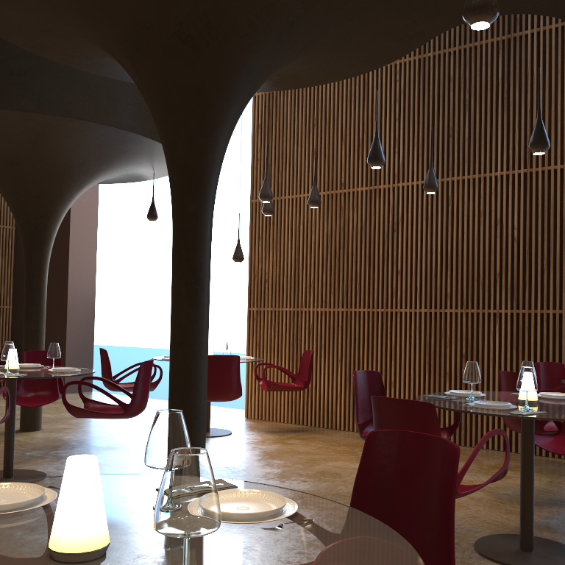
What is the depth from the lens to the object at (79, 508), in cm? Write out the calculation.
Edges: (79, 454), (79, 562)
True size across the view ≈ 26.4 cm
Size in pixels = 562 − 454 = 108 px
Focal length ≈ 650 px
Distance from the camera = focal length × true size ÷ size in pixels = 650 × 26.4 ÷ 108 = 158.9 cm
